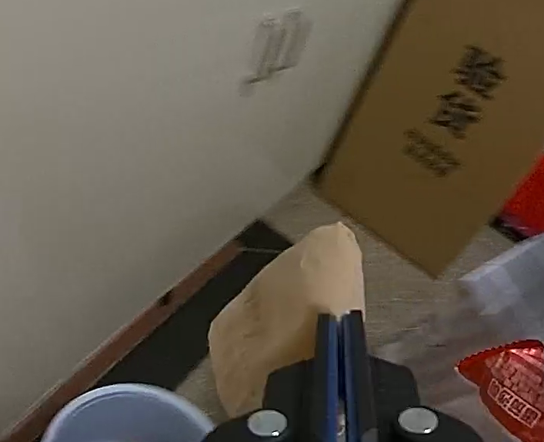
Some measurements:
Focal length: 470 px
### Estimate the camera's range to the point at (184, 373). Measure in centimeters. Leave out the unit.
88.8

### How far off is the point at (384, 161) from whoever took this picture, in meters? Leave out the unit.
1.181

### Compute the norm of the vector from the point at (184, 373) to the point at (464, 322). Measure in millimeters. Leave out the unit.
638

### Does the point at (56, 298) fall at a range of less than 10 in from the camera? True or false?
False

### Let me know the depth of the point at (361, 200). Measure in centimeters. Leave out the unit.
127.7

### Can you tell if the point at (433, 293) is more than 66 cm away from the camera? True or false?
True

